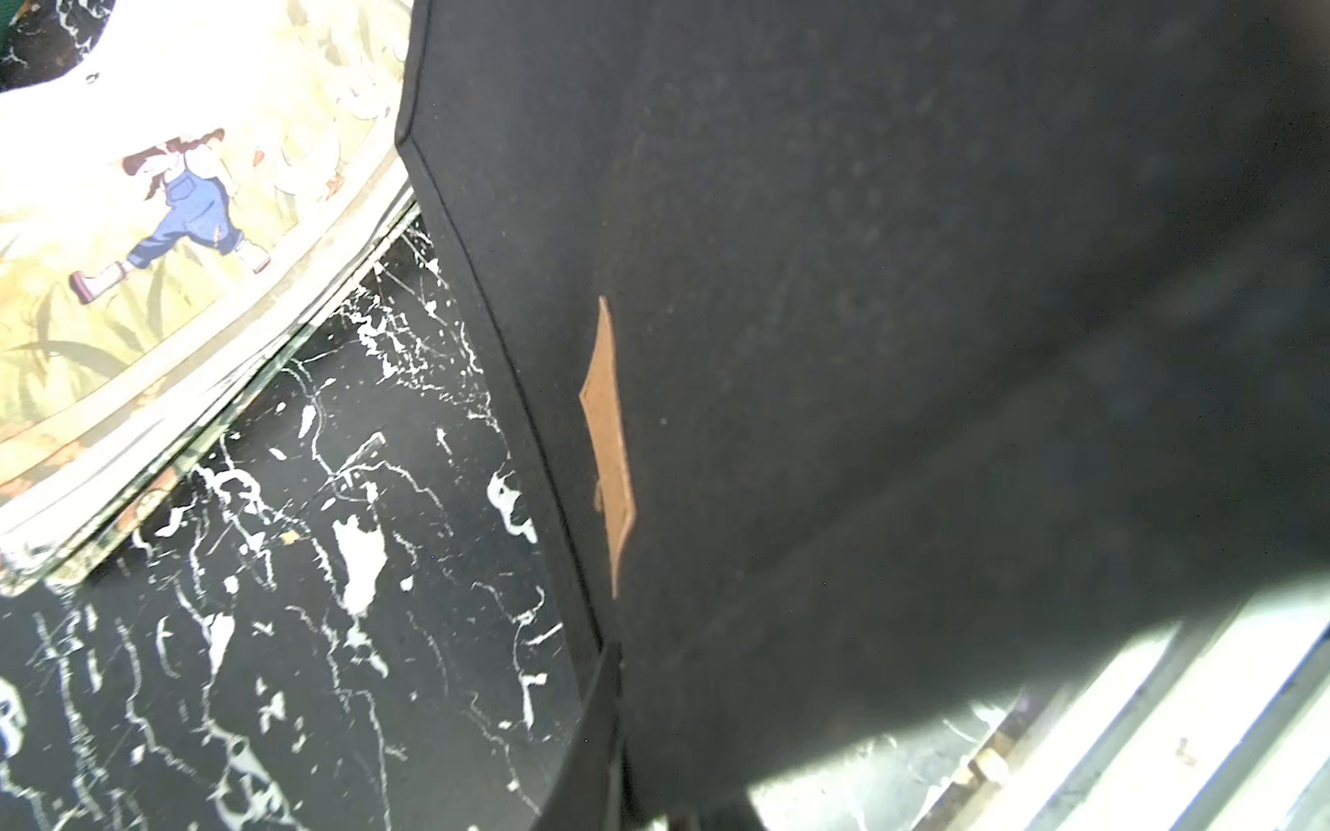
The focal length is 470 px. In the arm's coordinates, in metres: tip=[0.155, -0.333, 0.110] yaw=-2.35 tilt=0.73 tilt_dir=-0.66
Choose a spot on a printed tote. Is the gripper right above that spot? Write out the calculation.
Printed tote: pixel (143, 251)
Spot straight below the gripper: (676, 601)
Offset right in the image: about -0.283 m
Offset up in the image: about 0.163 m
Image right, in the arm's axes = (cos(yaw), sin(yaw)) = (cos(-2.35), sin(-2.35)) = (-0.703, -0.711)
Image up, in the arm's axes = (-sin(yaw), cos(yaw)) = (0.711, -0.703)
Move = offset right * image right + offset up * image up = -0.283 * (-0.703, -0.711) + 0.163 * (0.711, -0.703) = (0.315, 0.087) m
Goal = tip + move = (0.155, -0.333) + (0.315, 0.087) = (0.470, -0.246) m
Distance to move = sqrt(0.315^2 + 0.087^2) = 0.327 m
Lined up (within 0.02 m)? 0.327 >= 0.02, so no
